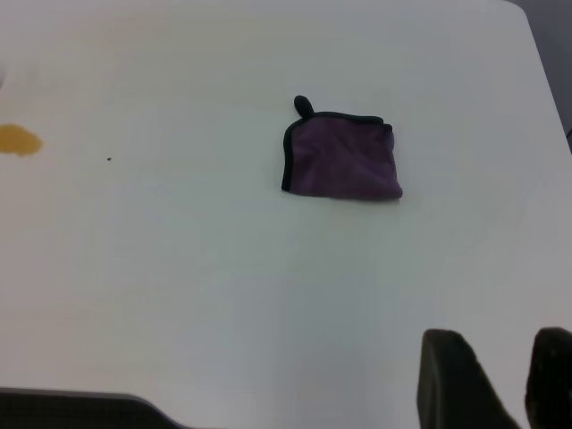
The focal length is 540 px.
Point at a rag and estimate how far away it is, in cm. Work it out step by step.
Pixel: (344, 161)
Opposite edges: (284, 144), (392, 154)
Apparent span = √((392 - 284)² + (154 - 144)²) = 108 px
True span ≈ 12.0 cm
Distance = focal length × true span / apparent span = 540 × 12.0 / 108 = 60.0 cm
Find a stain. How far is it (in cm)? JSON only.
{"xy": [18, 140], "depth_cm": 59.1}
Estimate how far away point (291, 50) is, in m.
0.697
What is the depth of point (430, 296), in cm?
52.4
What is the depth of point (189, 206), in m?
0.560
